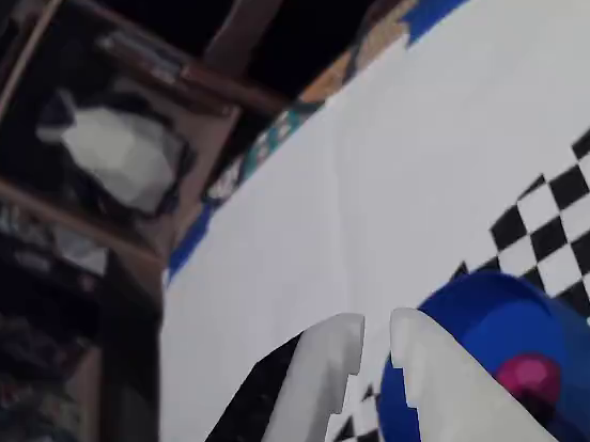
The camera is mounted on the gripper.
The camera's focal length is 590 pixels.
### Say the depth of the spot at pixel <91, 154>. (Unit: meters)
1.211 m.

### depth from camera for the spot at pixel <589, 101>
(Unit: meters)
0.265 m.

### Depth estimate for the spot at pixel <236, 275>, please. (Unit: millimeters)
528 mm.

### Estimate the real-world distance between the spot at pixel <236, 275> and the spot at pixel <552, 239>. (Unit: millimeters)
323 mm.

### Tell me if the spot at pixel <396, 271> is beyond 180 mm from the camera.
Yep.

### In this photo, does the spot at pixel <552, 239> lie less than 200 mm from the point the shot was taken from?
Nope.

